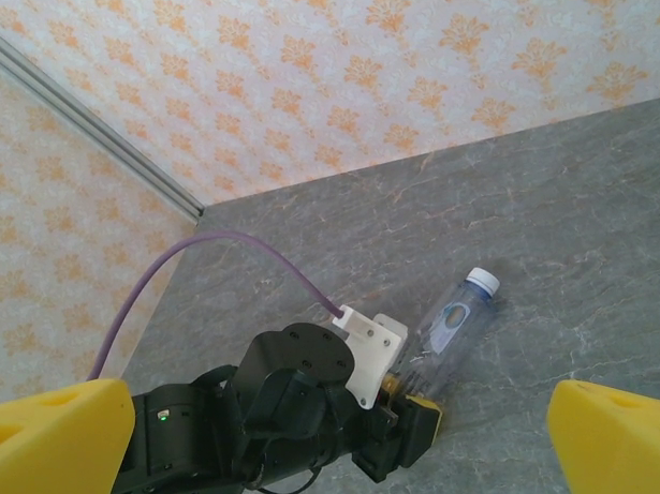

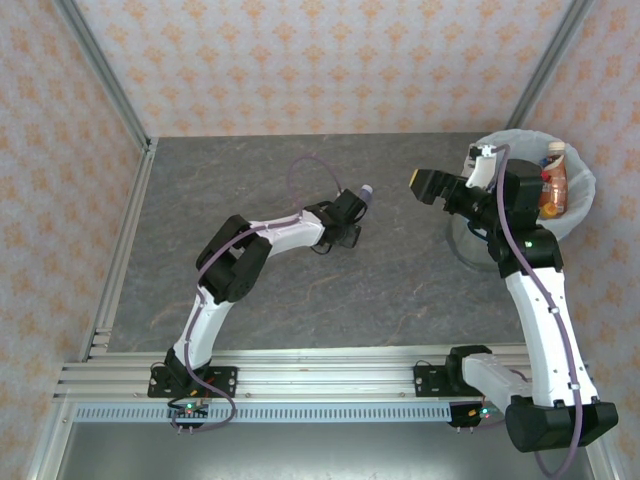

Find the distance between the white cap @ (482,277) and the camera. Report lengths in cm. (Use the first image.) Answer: The white cap @ (482,277) lies at roughly 43.0cm from the camera.
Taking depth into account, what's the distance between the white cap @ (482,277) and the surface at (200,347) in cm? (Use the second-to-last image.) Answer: The straight-line distance between the white cap @ (482,277) and the surface at (200,347) is 47.8cm.
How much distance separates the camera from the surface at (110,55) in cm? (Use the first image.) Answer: From where the picture was taken, the surface at (110,55) is about 68.4cm away.
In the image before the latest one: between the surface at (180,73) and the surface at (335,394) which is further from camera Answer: Measured from the camera, the farther of the surface at (180,73) and the surface at (335,394) is the surface at (180,73).
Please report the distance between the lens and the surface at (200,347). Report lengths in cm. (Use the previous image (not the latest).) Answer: Measured from the camera, the surface at (200,347) is 69.9cm away.
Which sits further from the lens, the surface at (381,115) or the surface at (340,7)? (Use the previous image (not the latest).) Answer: Comparing the surface at (340,7) with the surface at (381,115), the object at greater depth is the surface at (381,115).
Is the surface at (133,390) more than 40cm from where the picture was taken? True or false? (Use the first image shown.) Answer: true
